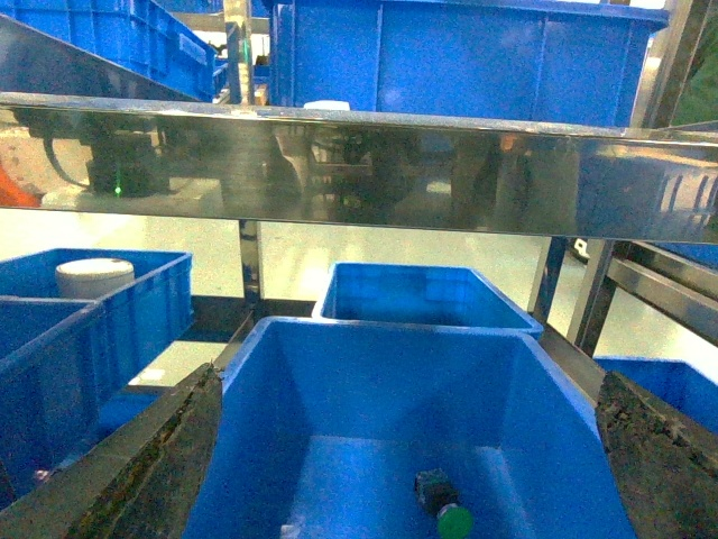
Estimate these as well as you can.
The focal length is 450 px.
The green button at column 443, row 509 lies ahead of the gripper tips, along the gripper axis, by 0.205 meters.
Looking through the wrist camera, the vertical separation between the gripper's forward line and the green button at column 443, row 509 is 0.370 meters down.
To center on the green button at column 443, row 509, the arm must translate right.
